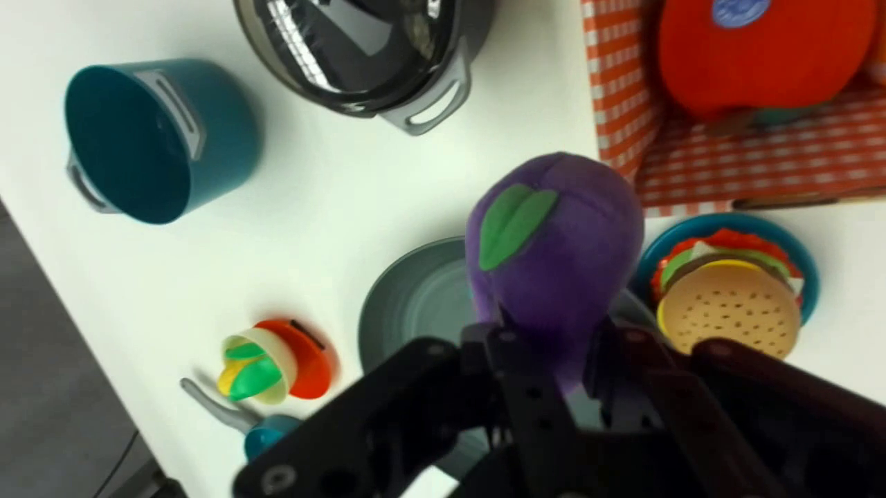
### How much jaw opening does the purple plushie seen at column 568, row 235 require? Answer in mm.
45 millimetres

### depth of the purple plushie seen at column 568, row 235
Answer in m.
0.13 metres

